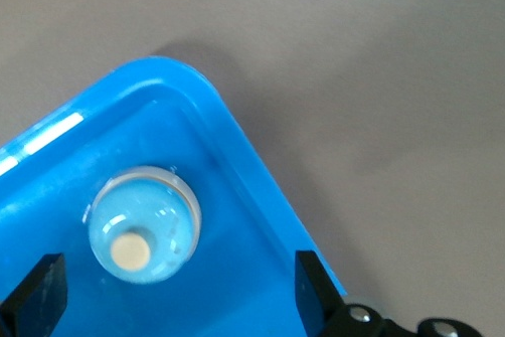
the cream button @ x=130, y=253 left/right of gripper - Left
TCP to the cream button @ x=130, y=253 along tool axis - 3.1 cm
